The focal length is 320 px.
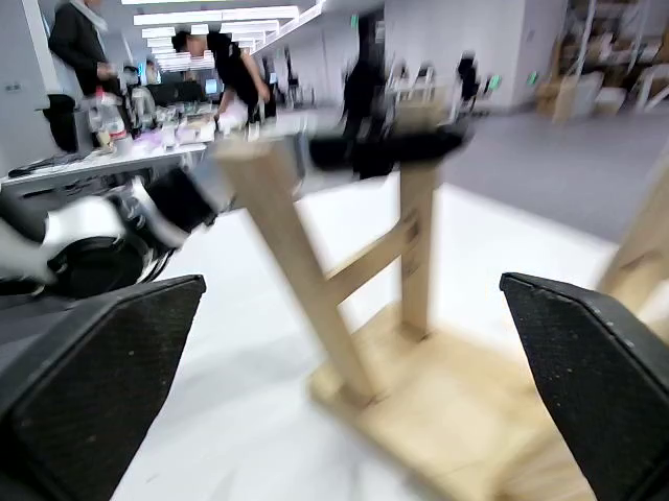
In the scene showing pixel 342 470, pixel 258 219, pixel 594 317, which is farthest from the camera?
pixel 342 470

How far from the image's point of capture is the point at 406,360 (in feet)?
1.089

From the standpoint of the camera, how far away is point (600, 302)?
67 mm

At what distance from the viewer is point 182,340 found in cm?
8.7

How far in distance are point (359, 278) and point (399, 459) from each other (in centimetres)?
14.7

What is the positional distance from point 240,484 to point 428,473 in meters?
0.146

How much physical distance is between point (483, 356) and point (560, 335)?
0.921 feet

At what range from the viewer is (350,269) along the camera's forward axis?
0.785 feet

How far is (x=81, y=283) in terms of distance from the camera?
0.274 meters

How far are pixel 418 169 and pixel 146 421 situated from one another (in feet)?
0.812

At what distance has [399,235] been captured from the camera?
0.285 meters

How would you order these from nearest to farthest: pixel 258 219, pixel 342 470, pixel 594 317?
pixel 594 317 → pixel 258 219 → pixel 342 470

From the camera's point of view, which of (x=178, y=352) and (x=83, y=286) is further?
(x=83, y=286)

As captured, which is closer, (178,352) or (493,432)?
(178,352)

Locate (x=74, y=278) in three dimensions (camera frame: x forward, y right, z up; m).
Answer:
(0.271, -0.232, -0.011)

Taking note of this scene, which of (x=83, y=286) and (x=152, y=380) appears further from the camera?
(x=83, y=286)

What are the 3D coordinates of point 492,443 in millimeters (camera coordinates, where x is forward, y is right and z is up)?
(249, 115, -139)

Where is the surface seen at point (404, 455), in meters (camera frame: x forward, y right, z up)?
(0.248, 0.045, -0.148)

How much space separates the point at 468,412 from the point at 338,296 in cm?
15.8

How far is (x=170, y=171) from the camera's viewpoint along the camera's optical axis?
0.296 meters

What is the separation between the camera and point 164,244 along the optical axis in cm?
29.9

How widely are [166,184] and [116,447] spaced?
10.94 inches

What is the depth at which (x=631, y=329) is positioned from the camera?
2.40 inches
